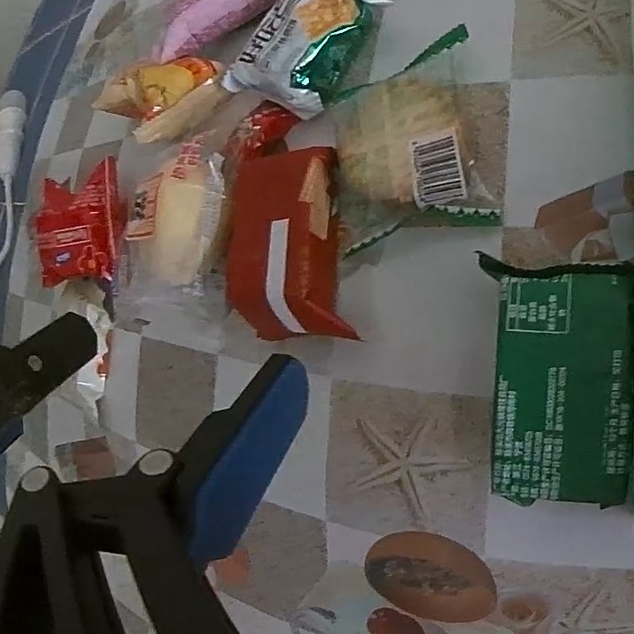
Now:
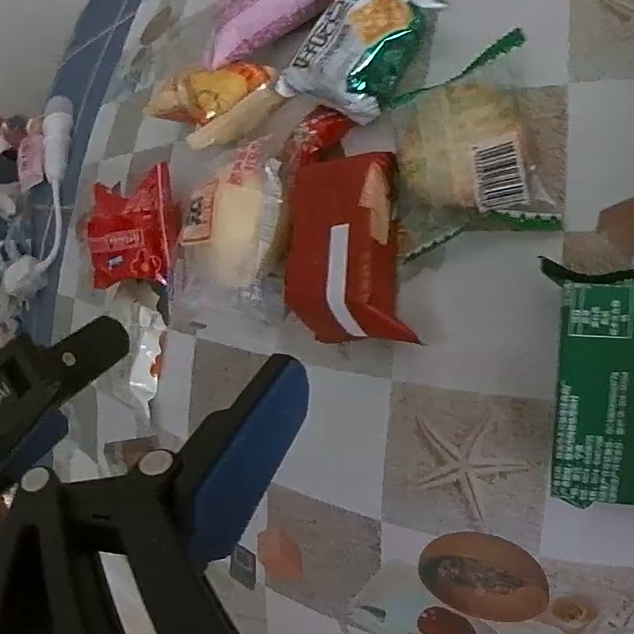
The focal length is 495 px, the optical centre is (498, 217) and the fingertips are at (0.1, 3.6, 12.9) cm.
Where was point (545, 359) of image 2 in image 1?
[482, 355]
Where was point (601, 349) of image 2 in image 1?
[538, 344]
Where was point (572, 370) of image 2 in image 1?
[509, 365]
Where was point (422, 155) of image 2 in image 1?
[362, 150]
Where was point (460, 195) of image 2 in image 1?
[398, 190]
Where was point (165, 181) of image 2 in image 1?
[112, 177]
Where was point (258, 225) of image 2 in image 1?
[200, 220]
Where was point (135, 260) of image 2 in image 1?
[82, 257]
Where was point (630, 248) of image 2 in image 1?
[569, 244]
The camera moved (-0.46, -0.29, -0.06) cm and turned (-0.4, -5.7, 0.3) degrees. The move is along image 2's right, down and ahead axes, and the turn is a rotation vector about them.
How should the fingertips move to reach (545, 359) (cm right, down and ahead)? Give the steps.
In image 1: (482, 355)
Lens distortion: too large to triangulate
Depth ≈ 16.9 cm
Right of the camera ≈ 1.7 cm
Down from the camera ≈ 5.0 cm
Offset = (right, down, depth) - fingertips = (1.7, 5.0, 16.9) - (0.1, 3.6, 12.9) = (1.6, 1.4, 4.0) cm
Between the fingers? no
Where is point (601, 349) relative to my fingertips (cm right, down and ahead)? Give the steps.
In image 1: (538, 344)
Lens distortion: too large to triangulate
Depth ≈ 14.0 cm
Right of the camera ≈ 3.0 cm
Down from the camera ≈ 3.9 cm
Offset = (right, down, depth) - fingertips = (3.0, 3.9, 14.0) - (0.1, 3.6, 12.9) = (2.9, 0.3, 1.1) cm
Between the fingers? maybe
